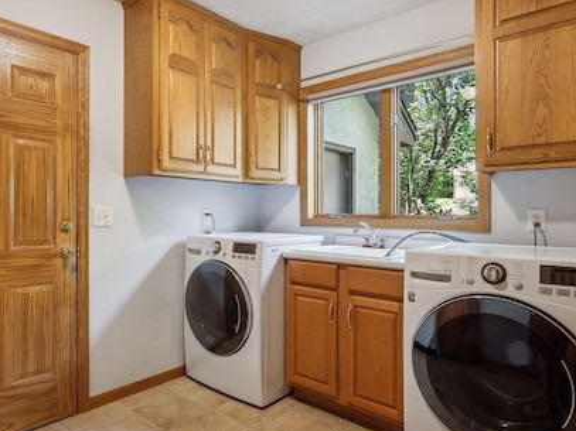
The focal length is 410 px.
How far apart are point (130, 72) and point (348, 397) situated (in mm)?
2120

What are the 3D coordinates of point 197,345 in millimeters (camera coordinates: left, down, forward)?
(586, 829, 2573)

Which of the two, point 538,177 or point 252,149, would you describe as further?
point 252,149

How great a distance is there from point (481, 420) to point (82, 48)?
2.48 meters

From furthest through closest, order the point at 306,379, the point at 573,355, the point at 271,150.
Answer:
the point at 271,150
the point at 306,379
the point at 573,355

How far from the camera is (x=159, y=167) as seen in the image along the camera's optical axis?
2161 millimetres

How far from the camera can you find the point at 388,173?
2.69 metres

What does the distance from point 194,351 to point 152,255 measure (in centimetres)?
68

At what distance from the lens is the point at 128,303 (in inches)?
92.8

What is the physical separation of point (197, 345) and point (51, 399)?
868mm

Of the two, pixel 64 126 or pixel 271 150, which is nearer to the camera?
pixel 64 126

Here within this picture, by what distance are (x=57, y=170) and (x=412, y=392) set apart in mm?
1949

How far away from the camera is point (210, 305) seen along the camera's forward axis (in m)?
2.49

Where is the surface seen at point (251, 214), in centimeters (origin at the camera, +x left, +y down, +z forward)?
(31, -1, 324)

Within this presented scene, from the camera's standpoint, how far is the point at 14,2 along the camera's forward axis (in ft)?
5.98

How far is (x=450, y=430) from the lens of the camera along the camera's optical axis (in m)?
1.65

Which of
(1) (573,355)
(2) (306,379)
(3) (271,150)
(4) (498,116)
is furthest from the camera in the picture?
(3) (271,150)

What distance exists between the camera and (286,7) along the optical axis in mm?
2428

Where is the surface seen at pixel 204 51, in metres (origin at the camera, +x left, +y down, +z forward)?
(0.51, -0.99, 2.41)

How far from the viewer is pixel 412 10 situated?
252 cm

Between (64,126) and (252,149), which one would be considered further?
(252,149)

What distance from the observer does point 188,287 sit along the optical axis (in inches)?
102

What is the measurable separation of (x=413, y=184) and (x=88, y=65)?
6.71 feet
